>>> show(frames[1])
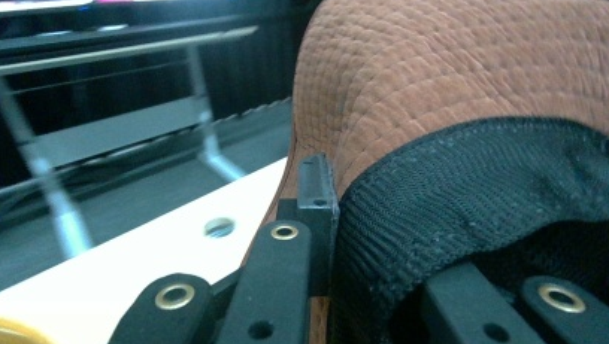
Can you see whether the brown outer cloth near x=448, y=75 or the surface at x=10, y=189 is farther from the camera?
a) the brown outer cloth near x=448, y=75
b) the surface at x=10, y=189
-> b) the surface at x=10, y=189
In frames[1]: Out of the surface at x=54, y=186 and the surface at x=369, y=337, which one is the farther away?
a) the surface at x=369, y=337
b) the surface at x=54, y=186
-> b) the surface at x=54, y=186
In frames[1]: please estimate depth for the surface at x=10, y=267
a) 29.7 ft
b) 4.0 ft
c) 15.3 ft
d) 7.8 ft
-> b) 4.0 ft
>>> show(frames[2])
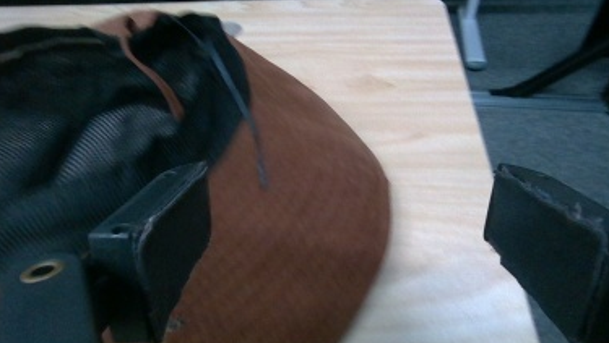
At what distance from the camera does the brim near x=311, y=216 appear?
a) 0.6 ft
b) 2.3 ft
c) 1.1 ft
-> a) 0.6 ft
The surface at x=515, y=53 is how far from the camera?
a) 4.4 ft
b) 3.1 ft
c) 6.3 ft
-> a) 4.4 ft
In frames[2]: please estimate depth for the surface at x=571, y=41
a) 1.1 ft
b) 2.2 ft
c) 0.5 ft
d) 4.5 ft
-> d) 4.5 ft
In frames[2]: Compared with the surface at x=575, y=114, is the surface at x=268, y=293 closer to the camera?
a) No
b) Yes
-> b) Yes
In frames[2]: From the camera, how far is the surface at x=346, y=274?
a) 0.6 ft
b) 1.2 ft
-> a) 0.6 ft
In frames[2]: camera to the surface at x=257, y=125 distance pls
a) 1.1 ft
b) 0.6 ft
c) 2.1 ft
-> b) 0.6 ft
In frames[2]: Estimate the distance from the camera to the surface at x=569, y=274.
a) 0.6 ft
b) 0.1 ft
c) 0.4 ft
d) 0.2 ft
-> d) 0.2 ft
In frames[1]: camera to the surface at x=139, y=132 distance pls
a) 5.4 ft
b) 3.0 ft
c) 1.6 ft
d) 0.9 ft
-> a) 5.4 ft
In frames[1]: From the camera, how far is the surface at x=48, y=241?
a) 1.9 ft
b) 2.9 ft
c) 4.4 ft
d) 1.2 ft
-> c) 4.4 ft
